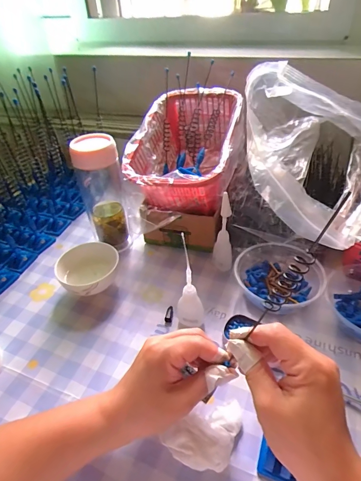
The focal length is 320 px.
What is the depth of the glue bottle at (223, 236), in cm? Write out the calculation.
Edges: (224, 191), (224, 271)
Physical span: about 11.5 cm
Span in the image = 271 - 191 = 80 px
Distance = focal length * physical span / span in the image = 320 * 11.5 / 80 = 46.0 cm
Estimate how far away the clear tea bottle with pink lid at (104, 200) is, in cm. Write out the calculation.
Edges: (94, 133), (119, 252)
Physical span: about 19.0 cm
Span in the image = sqrt((119 - 94)^2 + (252 - 133)^2) = 122 px
Distance = focal length * physical span / span in the image = 320 * 19.0 / 122 = 49.8 cm
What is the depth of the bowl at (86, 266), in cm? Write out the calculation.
Edges: (54, 269), (116, 269)
Physical span: about 9.1 cm
Span in the image = 116 - 54 = 62 px
Distance = focal length * physical span / span in the image = 320 * 9.1 / 62 = 47.0 cm
